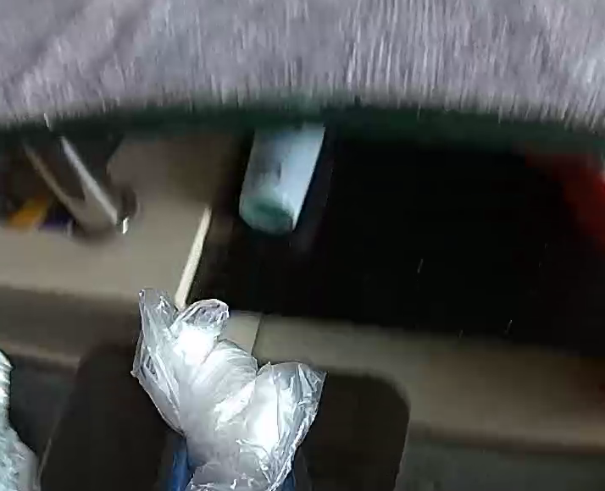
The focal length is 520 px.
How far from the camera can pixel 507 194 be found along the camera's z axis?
12.96 inches

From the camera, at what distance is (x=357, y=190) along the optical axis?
1.142ft

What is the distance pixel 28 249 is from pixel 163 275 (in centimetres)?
12.1

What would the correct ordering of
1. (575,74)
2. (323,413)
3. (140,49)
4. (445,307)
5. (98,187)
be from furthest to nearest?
(98,187), (445,307), (323,413), (140,49), (575,74)

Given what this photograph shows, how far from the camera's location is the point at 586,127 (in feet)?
0.410

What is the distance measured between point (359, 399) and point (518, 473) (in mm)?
264

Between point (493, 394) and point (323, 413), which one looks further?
point (493, 394)

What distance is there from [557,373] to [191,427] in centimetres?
38.7

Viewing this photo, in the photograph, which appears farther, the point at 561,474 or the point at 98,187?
the point at 561,474

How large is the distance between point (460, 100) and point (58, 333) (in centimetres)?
40.6

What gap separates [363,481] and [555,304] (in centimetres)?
15.4

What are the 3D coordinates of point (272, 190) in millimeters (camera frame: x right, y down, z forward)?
(-18, -33, 313)

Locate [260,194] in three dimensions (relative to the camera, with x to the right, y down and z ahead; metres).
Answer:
(-0.025, -0.031, 0.315)

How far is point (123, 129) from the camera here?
0.538 ft

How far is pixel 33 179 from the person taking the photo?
15.24 inches

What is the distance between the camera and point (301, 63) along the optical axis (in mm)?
154

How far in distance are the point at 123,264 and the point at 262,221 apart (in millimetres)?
98

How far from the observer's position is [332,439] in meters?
0.241

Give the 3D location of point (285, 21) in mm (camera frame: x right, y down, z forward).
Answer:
(-4, -79, 172)

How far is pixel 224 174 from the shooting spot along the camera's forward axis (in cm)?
36.8

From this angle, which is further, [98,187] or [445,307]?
[98,187]

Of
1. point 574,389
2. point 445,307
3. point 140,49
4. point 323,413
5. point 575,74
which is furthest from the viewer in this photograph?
point 574,389

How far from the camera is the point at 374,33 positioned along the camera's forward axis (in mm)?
159
